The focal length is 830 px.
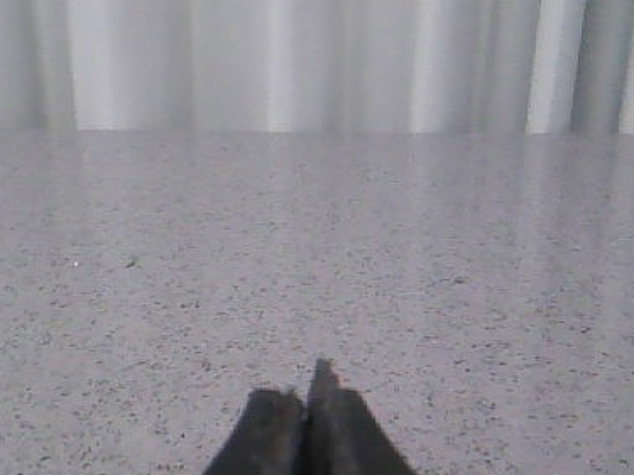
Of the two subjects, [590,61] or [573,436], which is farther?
[590,61]

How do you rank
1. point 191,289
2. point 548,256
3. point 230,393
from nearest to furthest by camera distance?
point 230,393
point 191,289
point 548,256

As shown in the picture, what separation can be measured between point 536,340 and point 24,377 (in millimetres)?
228

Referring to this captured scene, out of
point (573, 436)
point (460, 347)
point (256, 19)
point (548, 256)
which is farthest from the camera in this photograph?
point (256, 19)

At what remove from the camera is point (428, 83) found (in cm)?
75.2

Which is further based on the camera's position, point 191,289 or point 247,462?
point 191,289

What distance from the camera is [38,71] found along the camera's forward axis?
2.489 feet

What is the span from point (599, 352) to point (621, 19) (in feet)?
1.562

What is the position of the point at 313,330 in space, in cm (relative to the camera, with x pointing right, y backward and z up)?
(-0.2, -39.0, -4.4)

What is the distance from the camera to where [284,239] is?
50.1 cm

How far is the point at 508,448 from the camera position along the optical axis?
30.4 cm

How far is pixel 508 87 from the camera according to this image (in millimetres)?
770

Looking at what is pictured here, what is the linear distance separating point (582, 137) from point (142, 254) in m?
0.452

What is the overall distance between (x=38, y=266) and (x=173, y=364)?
141 millimetres

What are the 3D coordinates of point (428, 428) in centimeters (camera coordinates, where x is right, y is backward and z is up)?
(4.3, -31.6, -7.3)

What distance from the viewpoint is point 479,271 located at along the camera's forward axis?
0.461m

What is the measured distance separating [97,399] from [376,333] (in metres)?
0.131

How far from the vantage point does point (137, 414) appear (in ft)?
1.051

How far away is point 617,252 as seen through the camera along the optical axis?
489mm

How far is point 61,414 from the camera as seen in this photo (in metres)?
0.320

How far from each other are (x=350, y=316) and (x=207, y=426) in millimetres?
113

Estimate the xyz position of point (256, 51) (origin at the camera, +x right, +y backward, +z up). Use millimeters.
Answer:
(-54, -744, 166)

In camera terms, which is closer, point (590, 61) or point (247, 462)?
point (247, 462)
